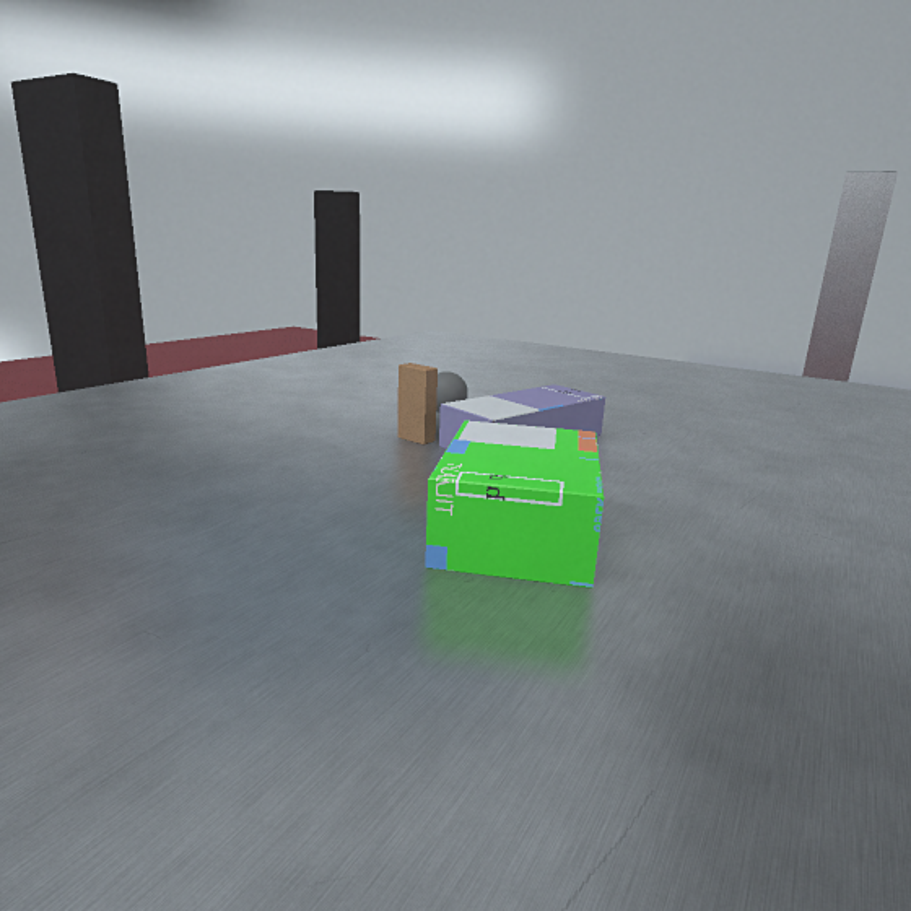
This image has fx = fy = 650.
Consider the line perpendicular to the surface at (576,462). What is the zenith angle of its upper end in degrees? Approximately 0 degrees
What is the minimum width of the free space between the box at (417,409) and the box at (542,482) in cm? Approximately 10 cm
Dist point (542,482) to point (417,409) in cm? Approximately 22 cm
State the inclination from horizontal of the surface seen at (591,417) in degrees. Approximately 90 degrees
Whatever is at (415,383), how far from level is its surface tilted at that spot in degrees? Approximately 90 degrees
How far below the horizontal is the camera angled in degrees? Approximately 18 degrees
